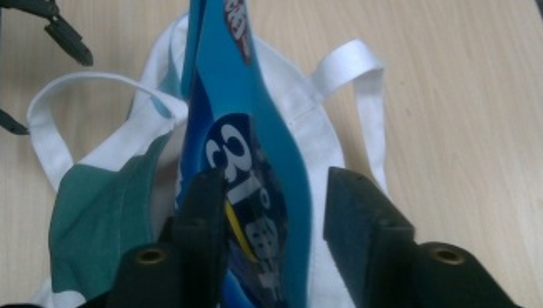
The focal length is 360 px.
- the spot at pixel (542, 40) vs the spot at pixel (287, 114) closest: The spot at pixel (287, 114)
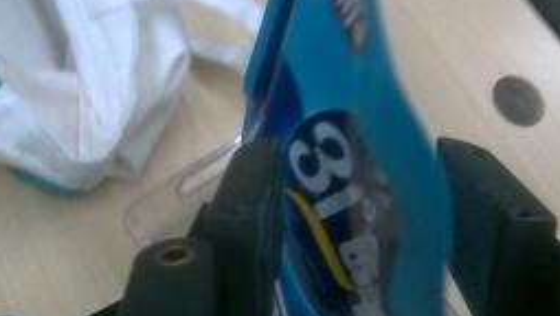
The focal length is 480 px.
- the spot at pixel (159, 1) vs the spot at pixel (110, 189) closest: The spot at pixel (159, 1)
